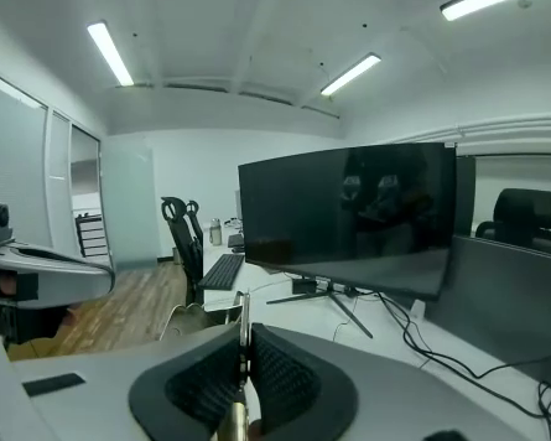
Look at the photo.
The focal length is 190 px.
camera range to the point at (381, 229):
0.43 m
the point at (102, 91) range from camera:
2.29 m
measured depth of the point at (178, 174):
3.13 m
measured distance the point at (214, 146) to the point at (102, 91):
2.58 m
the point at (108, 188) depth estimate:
2.54 m
